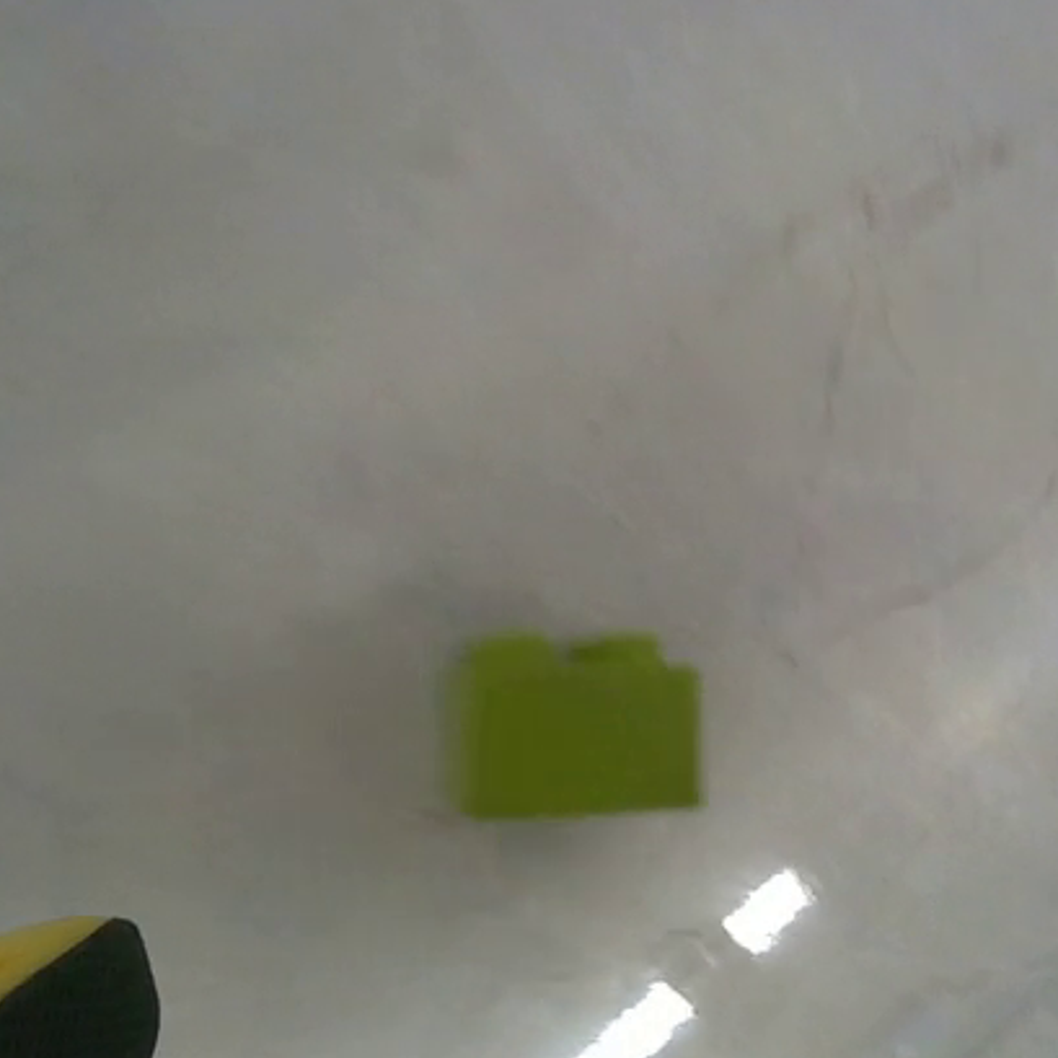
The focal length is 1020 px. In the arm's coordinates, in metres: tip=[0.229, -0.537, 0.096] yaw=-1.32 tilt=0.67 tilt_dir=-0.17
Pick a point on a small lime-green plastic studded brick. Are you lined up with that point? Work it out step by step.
Small lime-green plastic studded brick: pixel (570, 725)
Going straight down, the gripper lands at: (482, 879)
Offset right in the image ≈ 0.007 m
Offset up in the image ≈ 0.023 m
Image right, in the arm's axes = (cos(yaw), sin(yaw)) = (cos(-1.32), sin(-1.32)) = (0.248, -0.969)
Image up, in the arm's axes = (-sin(yaw), cos(yaw)) = (0.969, 0.248)
Move = offset right × image right + offset up × image up = 0.007 × (0.248, -0.969) + 0.023 × (0.969, 0.248) = (0.024, -0.001) m
Goal = tip + move = (0.229, -0.537) + (0.024, -0.001) = (0.253, -0.538) m
Length of the move = √(0.024² + (-0.001)²) = 0.024 m
Lined up (within 0.02 m)? 0.024 ≥ 0.02, so no
